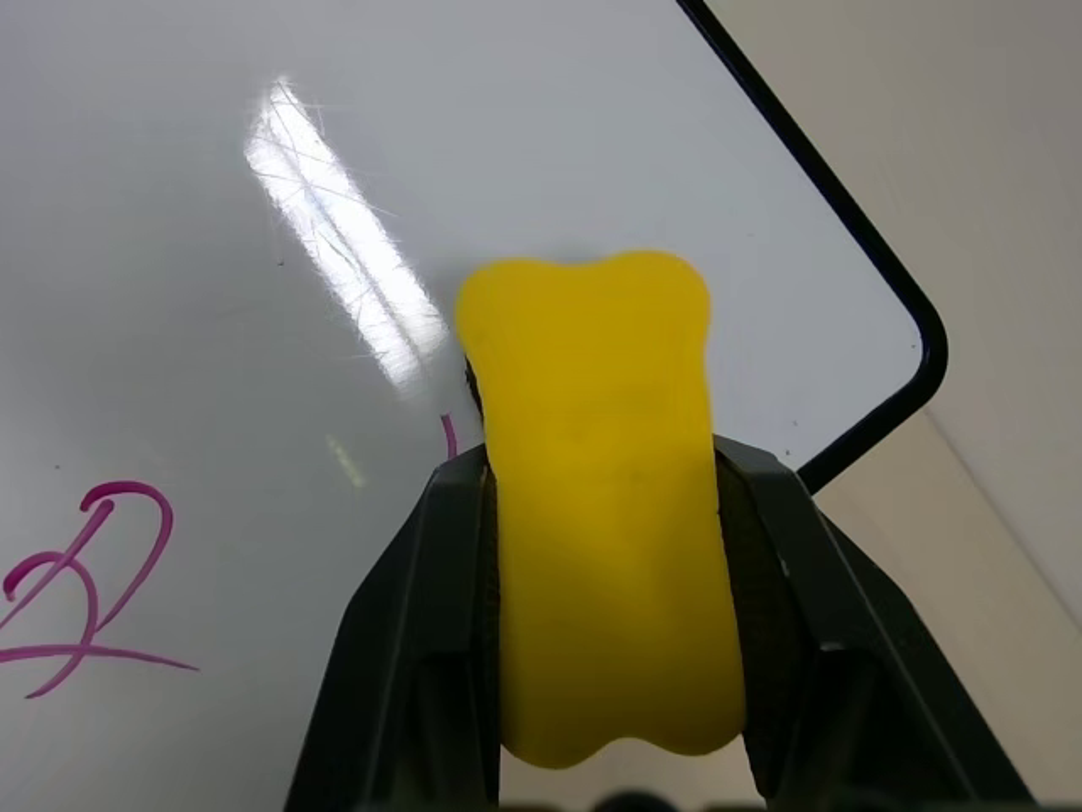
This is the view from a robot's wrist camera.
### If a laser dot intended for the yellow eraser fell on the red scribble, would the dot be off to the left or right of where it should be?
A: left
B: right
A

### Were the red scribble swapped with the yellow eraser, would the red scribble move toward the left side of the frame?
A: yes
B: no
B

